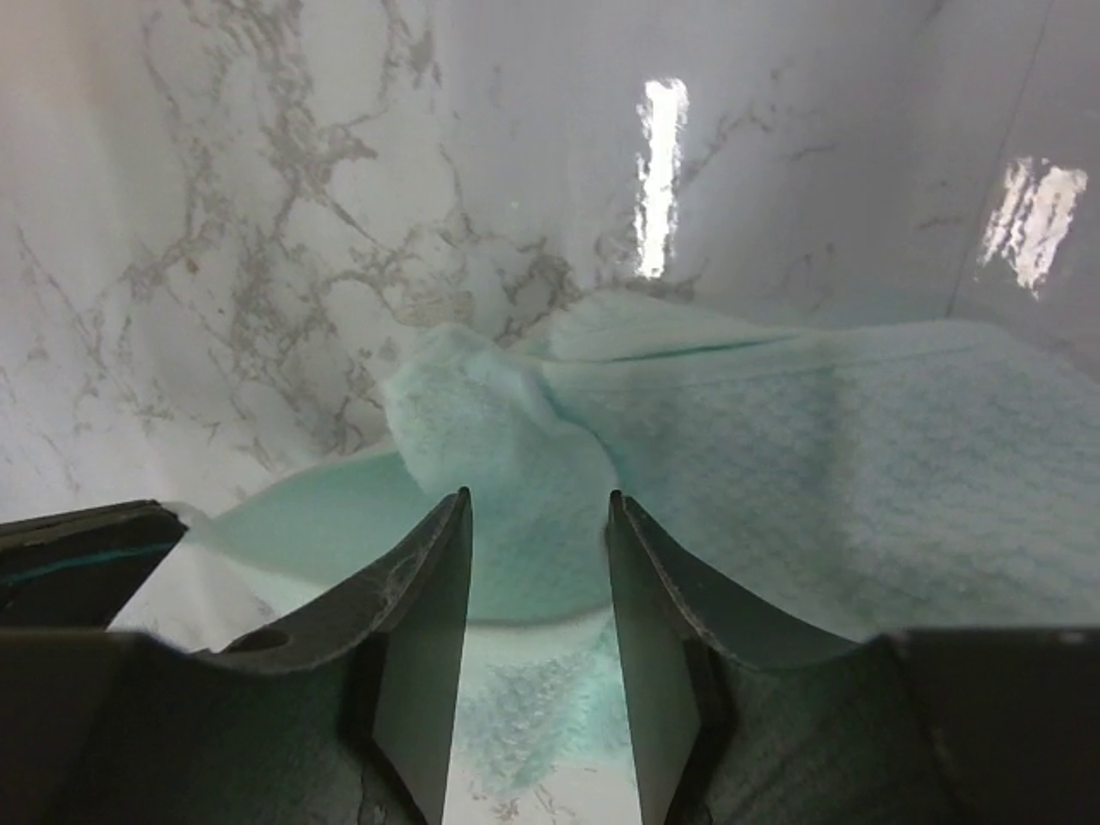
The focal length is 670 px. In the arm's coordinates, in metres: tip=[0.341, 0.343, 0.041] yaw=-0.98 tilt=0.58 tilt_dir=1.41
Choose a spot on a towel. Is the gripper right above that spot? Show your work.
Towel: pixel (880, 476)
Going straight down, the gripper lands at: (548, 495)
Error right in the picture: about 0.065 m
Error up in the picture: about 0.016 m
Picture right, in the arm's axes = (cos(yaw), sin(yaw)) = (cos(-0.98), sin(-0.98)) = (0.557, -0.830)
Picture up, in the arm's axes = (-sin(yaw), cos(yaw)) = (0.830, 0.557)
Move = error right * picture right + error up * picture up = 0.065 * (0.557, -0.830) + 0.016 * (0.830, 0.557) = (0.049, -0.045) m
Target = tip + move = (0.341, 0.343) + (0.049, -0.045) = (0.390, 0.298) m
Length of the move = sqrt(0.049^2 + (-0.045)^2) = 0.067 m
Lined up (within 0.02 m)? 0.067 >= 0.02, so no
